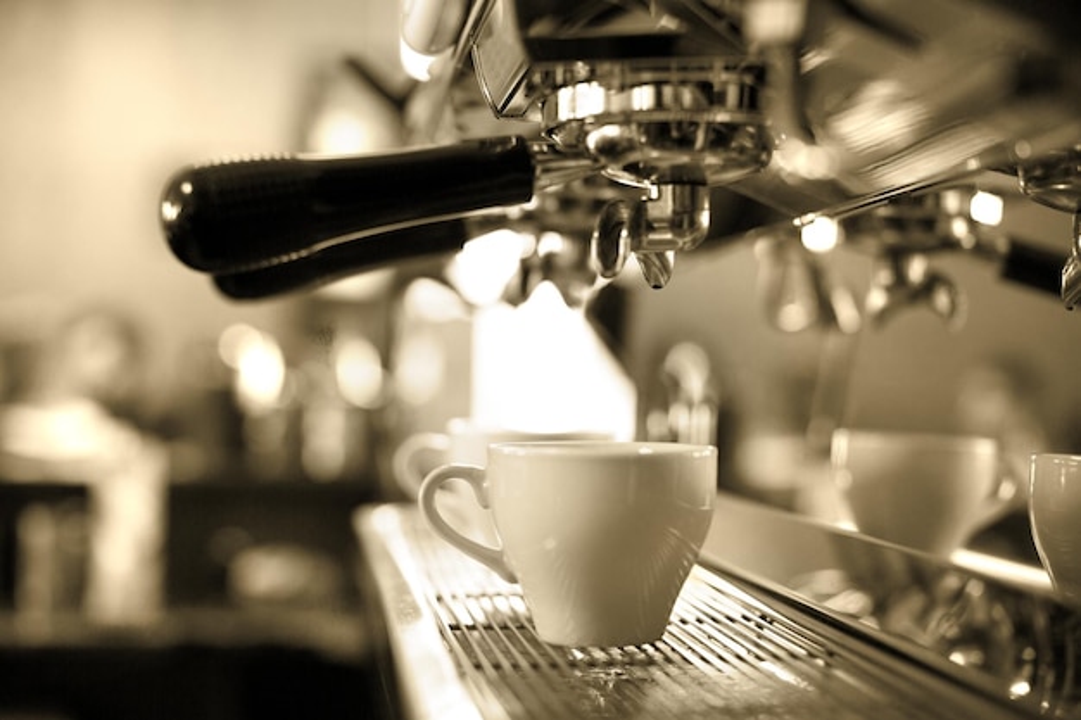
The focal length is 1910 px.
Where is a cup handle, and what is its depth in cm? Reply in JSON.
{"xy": [446, 529], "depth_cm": 64.7}
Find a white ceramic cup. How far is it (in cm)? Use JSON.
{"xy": [591, 530], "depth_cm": 58.4}
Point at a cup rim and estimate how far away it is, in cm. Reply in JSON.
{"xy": [603, 448], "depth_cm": 62.8}
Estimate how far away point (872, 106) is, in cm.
52.2
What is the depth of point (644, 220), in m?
0.592
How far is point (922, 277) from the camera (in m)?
0.747
